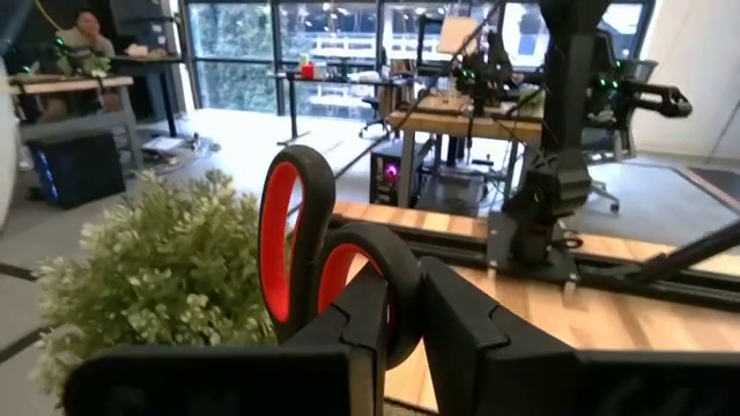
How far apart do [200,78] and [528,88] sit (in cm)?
488.8

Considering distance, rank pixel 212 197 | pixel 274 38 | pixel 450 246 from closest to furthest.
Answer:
pixel 212 197, pixel 450 246, pixel 274 38

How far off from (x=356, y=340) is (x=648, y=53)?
17.879ft

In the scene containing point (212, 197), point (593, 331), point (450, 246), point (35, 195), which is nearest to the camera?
point (212, 197)

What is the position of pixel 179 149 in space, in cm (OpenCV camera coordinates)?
(-208.7, -66.8, 403.0)

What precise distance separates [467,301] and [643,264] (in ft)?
1.912

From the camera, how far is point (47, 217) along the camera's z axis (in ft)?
8.551

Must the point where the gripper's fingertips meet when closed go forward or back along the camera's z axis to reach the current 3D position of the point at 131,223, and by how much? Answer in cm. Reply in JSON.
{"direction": "forward", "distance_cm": 11.1}

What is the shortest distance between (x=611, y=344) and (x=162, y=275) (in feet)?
1.544

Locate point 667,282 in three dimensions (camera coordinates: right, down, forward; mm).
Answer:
(421, 102, 528)

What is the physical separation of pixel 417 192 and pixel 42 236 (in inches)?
99.38

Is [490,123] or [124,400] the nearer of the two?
[124,400]

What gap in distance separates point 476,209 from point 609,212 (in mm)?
1390

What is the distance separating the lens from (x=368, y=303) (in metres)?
0.076

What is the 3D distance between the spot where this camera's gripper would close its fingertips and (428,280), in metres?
0.018

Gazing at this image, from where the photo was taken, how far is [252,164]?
3.723 metres

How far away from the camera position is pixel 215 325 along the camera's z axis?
0.221 meters

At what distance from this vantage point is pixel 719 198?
11.516 ft

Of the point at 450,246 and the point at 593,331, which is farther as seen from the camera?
the point at 450,246

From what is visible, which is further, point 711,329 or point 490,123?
point 490,123

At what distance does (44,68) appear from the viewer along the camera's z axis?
2977mm

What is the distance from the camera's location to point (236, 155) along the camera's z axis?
397.5 centimetres

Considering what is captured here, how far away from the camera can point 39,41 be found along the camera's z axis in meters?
2.987

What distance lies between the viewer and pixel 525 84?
2.063m

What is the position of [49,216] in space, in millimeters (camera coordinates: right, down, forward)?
(-2279, 38, 2607)

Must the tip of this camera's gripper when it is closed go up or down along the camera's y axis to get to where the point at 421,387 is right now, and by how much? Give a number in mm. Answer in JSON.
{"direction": "down", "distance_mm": 156}

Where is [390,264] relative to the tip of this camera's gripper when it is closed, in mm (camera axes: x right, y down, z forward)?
(-6, -6, -15)
